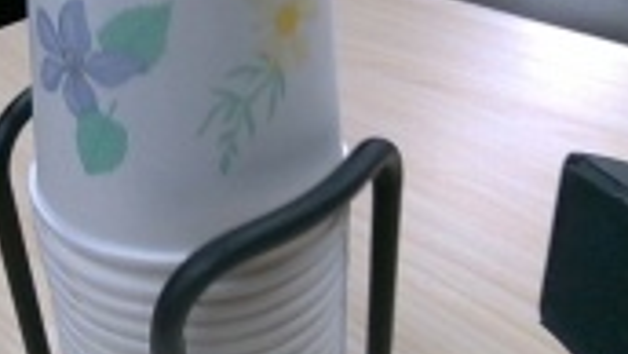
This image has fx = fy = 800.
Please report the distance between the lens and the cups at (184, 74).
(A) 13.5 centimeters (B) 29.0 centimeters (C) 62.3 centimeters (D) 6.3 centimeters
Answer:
(A)
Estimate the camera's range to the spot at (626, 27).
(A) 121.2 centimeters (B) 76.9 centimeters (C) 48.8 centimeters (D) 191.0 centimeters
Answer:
(D)
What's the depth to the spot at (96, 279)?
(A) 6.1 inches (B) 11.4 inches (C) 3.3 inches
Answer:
(A)
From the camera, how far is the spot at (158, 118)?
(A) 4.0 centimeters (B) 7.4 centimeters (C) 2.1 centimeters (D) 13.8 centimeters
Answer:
(D)
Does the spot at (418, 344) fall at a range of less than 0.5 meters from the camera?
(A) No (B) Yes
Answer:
(B)
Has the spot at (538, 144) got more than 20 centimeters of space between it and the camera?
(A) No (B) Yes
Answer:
(B)
